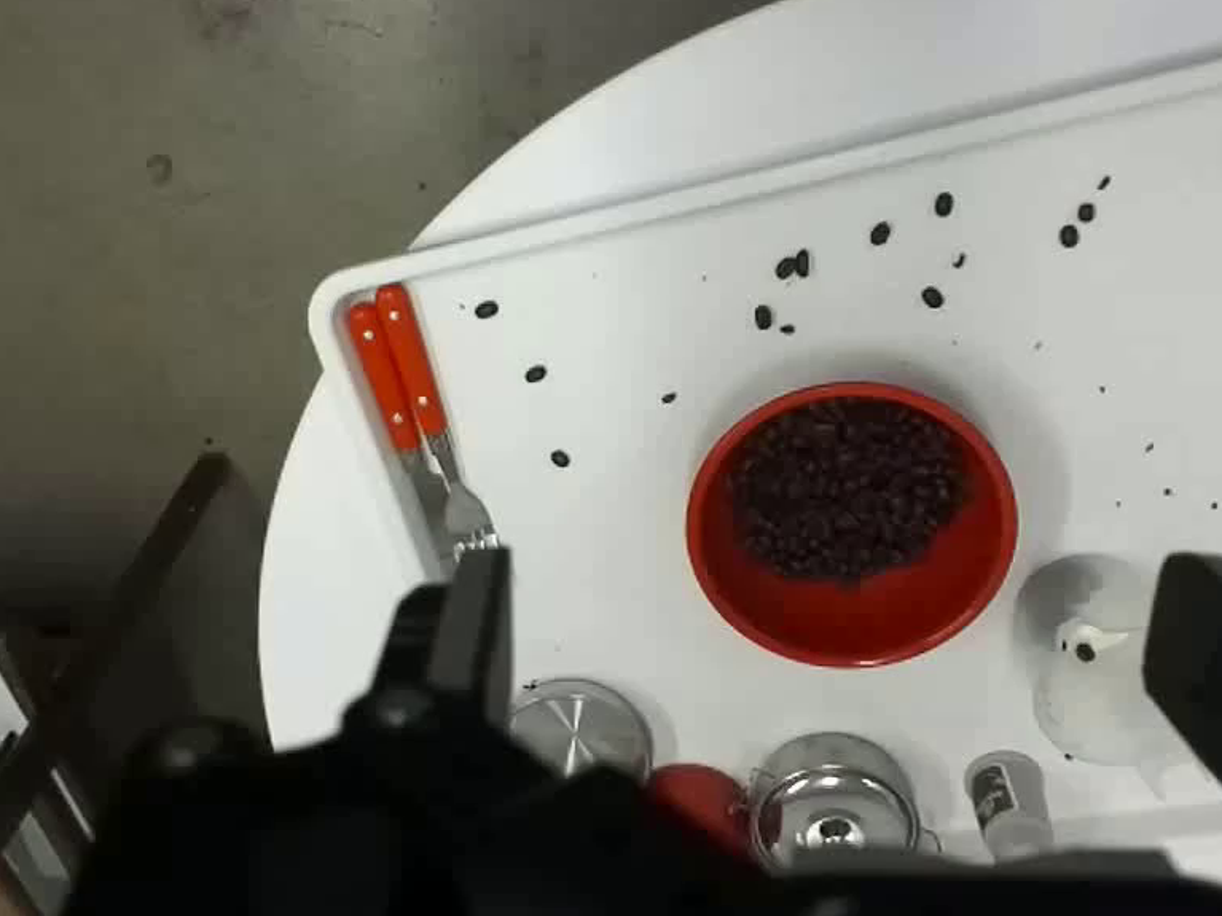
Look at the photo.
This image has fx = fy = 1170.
> The red bowl: how wide?
0.169 m
> What's the distance from my viewpoint to the red bowl?
0.647 m
